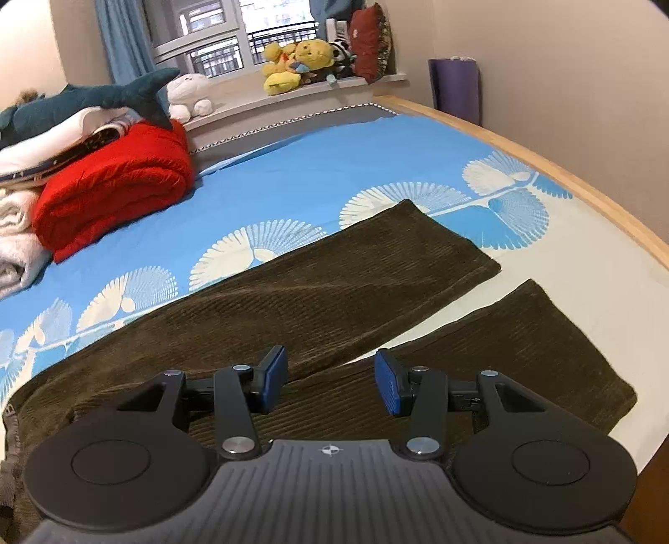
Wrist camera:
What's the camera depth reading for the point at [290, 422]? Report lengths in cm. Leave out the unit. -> 32
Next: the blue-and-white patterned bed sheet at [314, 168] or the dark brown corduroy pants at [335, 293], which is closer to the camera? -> dark brown corduroy pants
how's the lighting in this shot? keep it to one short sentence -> the scene is well lit and the details are easy to see.
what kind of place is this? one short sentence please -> it looks like a bedroom, with a bed next to a window.
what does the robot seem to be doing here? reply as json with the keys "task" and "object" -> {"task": "folding or laying out clothes", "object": "dark brown corduroy pants"}
